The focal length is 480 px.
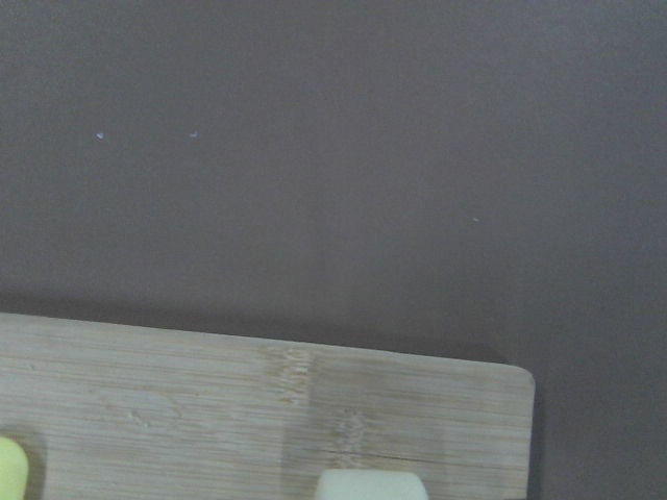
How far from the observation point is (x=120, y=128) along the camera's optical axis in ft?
0.62

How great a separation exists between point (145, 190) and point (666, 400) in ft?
0.72

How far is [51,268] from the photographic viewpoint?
185 millimetres

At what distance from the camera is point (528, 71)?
19.8 centimetres

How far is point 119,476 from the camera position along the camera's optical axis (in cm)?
16.5

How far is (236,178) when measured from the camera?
0.19m

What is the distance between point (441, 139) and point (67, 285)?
15.6 cm

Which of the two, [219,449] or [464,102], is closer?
[219,449]

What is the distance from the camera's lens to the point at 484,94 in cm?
19.6

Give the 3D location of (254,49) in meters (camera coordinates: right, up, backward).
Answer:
(-0.032, 0.082, -0.195)

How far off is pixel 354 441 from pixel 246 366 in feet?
0.15

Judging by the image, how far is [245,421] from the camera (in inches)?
6.64

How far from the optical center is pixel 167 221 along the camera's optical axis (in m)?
0.19

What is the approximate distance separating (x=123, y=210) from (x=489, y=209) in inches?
5.64

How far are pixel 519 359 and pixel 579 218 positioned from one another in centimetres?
6.2

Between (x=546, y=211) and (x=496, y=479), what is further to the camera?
(x=546, y=211)

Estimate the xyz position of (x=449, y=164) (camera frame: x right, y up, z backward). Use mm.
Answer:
(46, 35, -194)

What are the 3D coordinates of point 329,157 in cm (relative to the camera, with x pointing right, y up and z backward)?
(-0.2, 3.8, -19.2)

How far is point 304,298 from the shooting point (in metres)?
0.19

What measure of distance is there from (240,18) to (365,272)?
0.374 ft
